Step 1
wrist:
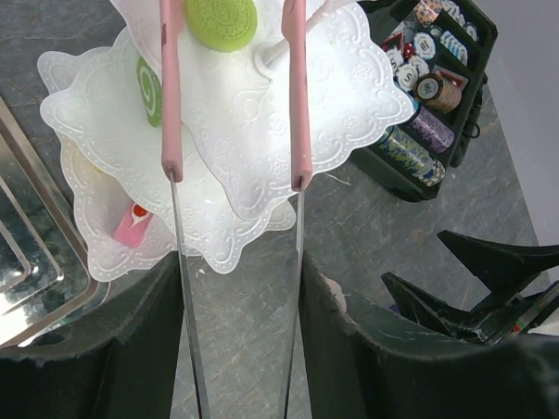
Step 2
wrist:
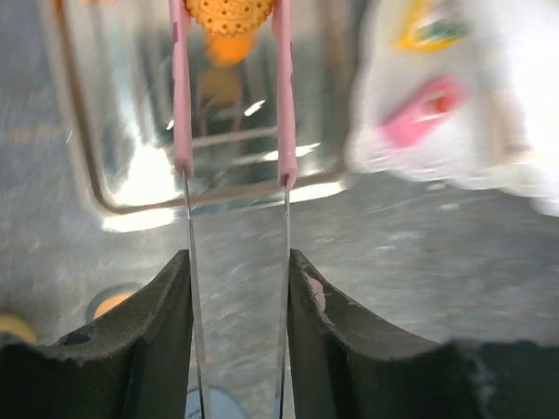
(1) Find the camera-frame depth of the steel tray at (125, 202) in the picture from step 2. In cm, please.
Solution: approximately 35.6 centimetres
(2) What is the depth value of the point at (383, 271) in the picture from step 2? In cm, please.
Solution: approximately 40.6 centimetres
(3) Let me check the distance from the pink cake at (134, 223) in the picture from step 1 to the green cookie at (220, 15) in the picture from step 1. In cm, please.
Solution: approximately 24.2 centimetres
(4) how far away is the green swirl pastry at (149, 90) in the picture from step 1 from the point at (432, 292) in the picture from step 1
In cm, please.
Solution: approximately 49.8 centimetres
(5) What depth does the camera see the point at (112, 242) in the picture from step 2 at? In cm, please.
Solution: approximately 35.9 centimetres
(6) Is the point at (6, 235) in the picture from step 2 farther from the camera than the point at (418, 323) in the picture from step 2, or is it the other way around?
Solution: the point at (418, 323) in the picture from step 2
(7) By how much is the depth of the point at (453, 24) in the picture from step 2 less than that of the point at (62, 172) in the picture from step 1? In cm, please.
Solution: 6.1 centimetres
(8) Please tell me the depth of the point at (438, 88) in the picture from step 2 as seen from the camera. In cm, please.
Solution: approximately 35.0 centimetres
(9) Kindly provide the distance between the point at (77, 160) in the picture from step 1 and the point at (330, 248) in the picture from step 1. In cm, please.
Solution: approximately 32.8 centimetres
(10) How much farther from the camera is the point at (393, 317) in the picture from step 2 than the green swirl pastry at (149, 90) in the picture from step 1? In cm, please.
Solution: 10.4 centimetres
